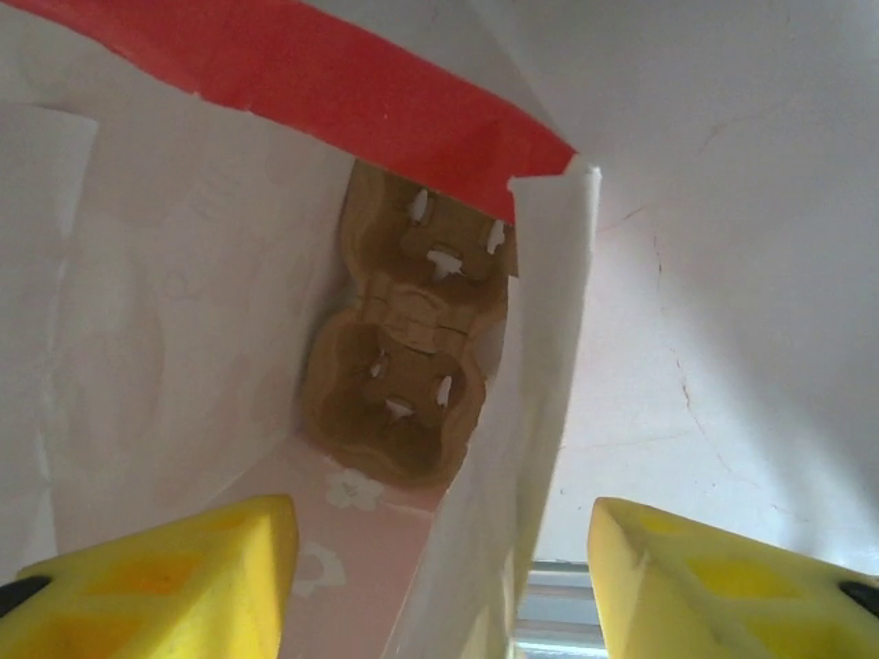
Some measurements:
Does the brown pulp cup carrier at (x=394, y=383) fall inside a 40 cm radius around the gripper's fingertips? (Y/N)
Y

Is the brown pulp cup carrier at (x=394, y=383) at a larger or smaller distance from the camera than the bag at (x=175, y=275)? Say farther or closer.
farther

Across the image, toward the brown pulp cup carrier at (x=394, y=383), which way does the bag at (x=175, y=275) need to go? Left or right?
right

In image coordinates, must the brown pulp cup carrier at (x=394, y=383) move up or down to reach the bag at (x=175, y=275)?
up

